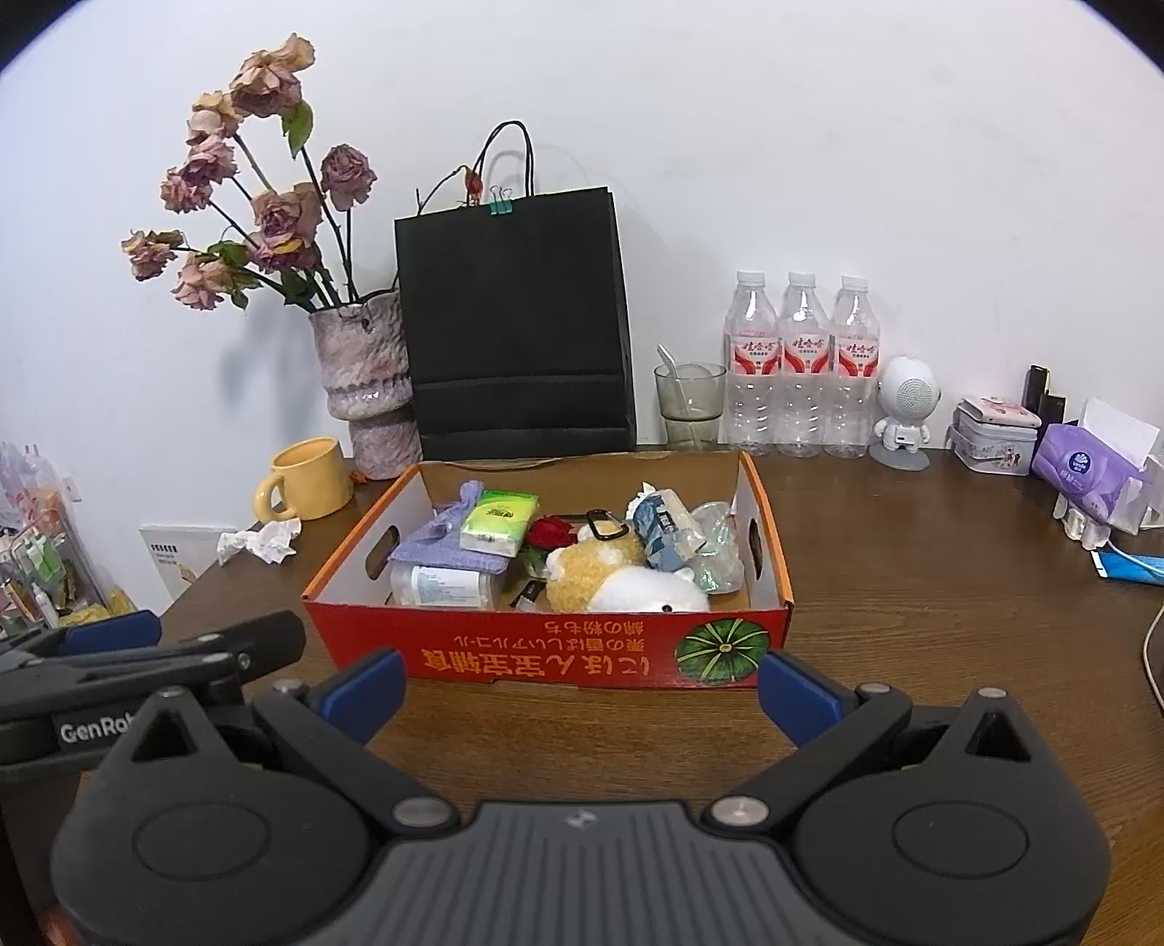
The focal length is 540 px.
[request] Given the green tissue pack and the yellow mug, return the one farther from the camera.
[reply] yellow mug
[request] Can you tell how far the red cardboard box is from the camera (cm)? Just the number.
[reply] 34.2
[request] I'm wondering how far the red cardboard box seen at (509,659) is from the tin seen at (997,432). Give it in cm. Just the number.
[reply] 62.8
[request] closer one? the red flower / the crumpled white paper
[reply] red flower
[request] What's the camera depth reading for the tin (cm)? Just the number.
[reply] 52.6
